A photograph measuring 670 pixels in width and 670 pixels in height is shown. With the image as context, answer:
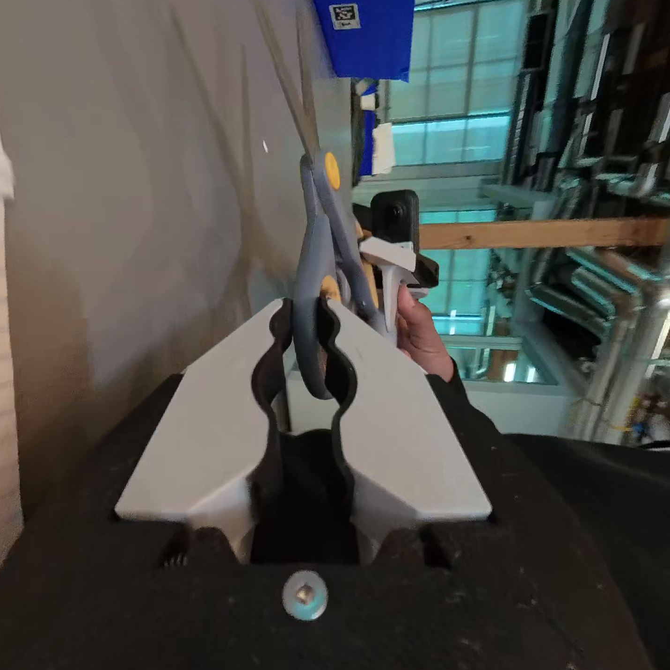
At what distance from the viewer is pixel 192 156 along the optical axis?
170mm

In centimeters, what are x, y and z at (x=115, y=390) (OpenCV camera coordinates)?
(-7.6, 1.9, 12.4)

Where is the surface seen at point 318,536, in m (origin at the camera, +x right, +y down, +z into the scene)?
(-0.012, 0.118, 0.220)

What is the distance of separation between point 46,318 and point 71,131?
5.5cm

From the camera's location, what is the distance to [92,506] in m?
0.06

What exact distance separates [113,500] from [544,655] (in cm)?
6.6

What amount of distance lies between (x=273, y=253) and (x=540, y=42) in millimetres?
6787

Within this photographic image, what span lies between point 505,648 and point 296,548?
18.6cm

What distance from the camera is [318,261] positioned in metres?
0.15

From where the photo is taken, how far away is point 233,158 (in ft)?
0.70

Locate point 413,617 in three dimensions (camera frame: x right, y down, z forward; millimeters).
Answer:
(10, 36, 49)

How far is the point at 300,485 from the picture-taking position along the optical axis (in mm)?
258

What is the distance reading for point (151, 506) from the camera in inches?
2.47

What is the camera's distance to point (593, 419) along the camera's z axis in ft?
9.51

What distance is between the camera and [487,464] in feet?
0.24

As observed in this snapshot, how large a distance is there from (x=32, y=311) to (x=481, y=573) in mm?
113

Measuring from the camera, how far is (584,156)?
412.0 cm

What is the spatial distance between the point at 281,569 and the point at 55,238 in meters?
0.10
